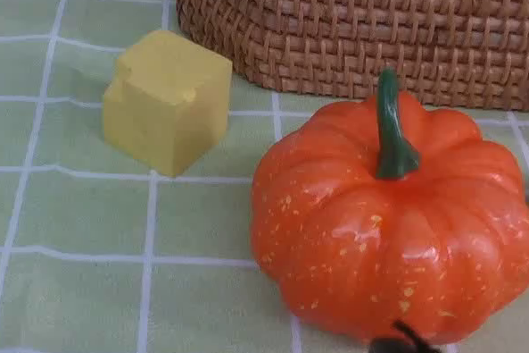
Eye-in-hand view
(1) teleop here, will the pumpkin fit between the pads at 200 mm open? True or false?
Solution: true
